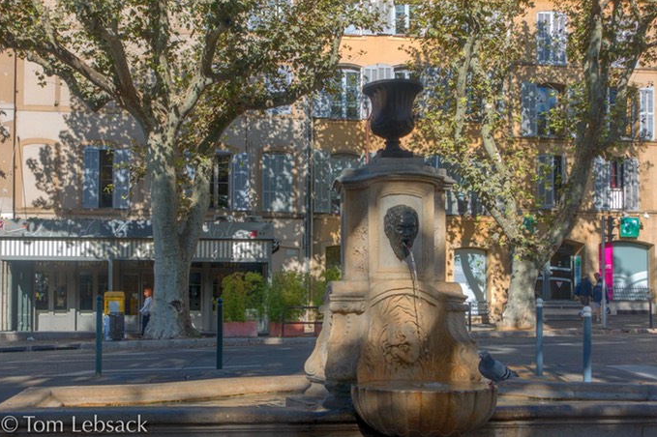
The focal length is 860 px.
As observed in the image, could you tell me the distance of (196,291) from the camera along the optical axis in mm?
28761

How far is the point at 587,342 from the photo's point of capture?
11207 millimetres

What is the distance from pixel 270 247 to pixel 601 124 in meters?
10.7

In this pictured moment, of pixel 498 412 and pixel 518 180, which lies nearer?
pixel 498 412

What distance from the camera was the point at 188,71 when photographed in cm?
2270

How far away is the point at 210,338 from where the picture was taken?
21.6 m

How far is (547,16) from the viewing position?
31587 mm

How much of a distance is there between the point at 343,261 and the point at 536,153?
22000 mm

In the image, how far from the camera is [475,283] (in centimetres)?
3102

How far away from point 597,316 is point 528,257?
549cm

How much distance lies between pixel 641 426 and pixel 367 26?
1655cm

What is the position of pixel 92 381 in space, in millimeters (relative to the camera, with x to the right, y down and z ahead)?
(-3401, 2349, 12316)

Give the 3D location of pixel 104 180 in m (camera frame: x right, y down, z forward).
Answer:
(-7.42, -1.27, 28.38)

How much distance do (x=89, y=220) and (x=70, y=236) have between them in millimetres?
869

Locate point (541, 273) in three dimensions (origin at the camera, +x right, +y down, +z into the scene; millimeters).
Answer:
(7775, 1997, 31243)

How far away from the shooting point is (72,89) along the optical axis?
67.7ft

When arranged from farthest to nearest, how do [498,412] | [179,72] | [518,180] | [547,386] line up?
1. [518,180]
2. [179,72]
3. [547,386]
4. [498,412]

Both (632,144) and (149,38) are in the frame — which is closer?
(149,38)

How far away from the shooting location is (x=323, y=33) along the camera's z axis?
21.5 metres

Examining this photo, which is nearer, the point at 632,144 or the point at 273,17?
the point at 273,17

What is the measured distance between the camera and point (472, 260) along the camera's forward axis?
102 feet

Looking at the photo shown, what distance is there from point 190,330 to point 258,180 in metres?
8.41

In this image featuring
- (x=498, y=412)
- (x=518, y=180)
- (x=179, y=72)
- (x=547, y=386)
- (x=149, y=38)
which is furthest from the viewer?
(x=518, y=180)
